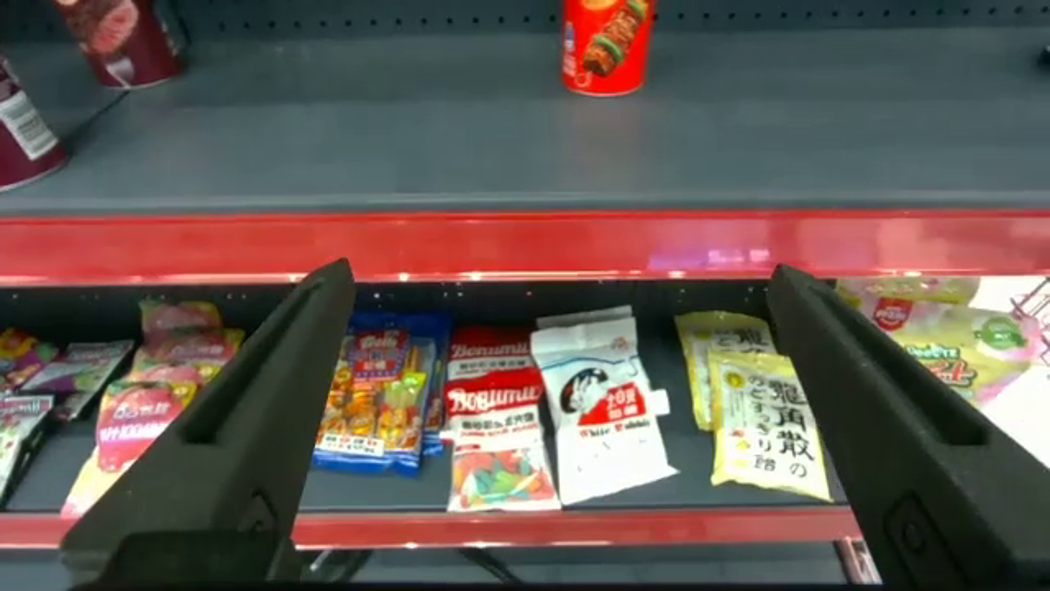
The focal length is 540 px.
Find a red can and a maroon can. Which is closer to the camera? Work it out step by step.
Red can: at (607, 23), depth: about 38.4 cm
Maroon can: at (30, 150), depth: about 33.8 cm
Compare the depths: 33.8 < 38.4
Closer: maroon can
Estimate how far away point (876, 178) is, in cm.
32.3
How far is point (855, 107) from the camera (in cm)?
39.9
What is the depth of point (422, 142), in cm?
37.0
